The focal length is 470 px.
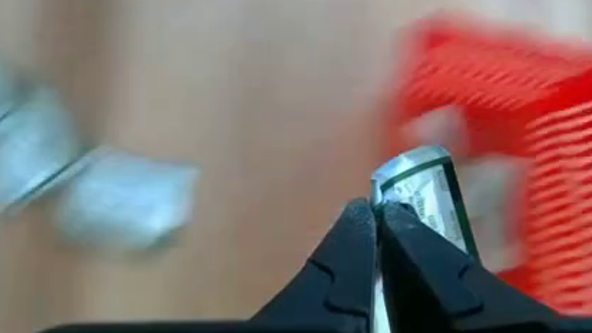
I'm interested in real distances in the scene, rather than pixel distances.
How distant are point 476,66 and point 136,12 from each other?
171mm

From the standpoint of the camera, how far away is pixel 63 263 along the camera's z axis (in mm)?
209

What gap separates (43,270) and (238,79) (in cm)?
12.1

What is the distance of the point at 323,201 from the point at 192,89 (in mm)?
85

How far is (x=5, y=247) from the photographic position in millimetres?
207

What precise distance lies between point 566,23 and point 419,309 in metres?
0.288

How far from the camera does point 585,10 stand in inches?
11.34

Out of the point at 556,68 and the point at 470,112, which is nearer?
the point at 556,68

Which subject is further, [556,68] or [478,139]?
[478,139]

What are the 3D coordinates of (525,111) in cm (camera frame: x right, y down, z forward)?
(12.6, -3.0, 24.3)

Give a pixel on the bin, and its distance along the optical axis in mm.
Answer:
(529, 161), 245 mm

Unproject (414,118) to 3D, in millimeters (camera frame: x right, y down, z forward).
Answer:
(65, -26, 246)

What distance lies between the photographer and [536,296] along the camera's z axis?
22.8 cm

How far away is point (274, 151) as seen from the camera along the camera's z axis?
23.4 centimetres

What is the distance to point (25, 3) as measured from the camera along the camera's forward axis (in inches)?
8.97

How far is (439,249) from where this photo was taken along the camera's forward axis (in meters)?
0.079

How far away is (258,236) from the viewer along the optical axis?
0.738 feet

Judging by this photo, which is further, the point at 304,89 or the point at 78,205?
the point at 304,89
